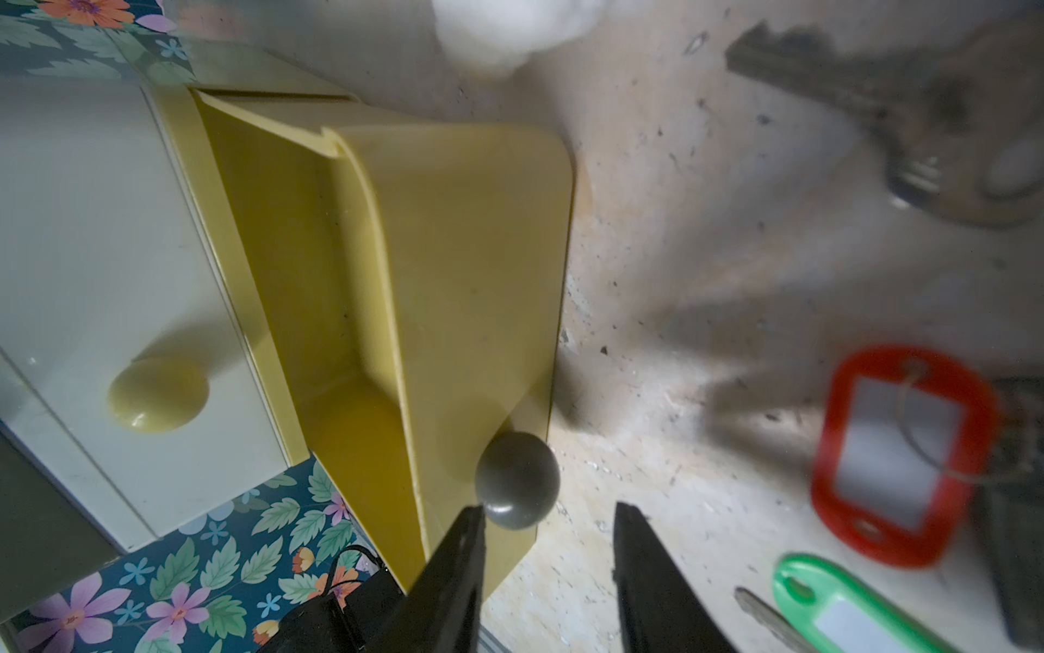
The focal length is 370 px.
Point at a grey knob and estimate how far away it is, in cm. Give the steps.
Pixel: (516, 474)
Endpoints: (475, 481), (559, 481)
Size in the image = 559 − 475 = 84 px
True size ≈ 2.7 cm
Distance = focal length × true size / size in the image = 370 × 2.7 / 84 = 11.9 cm
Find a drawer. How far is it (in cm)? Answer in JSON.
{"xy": [110, 289], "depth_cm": 13.3}
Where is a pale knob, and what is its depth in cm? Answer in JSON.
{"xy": [161, 390], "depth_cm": 14.3}
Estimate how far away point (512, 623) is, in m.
0.259
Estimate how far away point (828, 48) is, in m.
0.062
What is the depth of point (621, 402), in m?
0.121
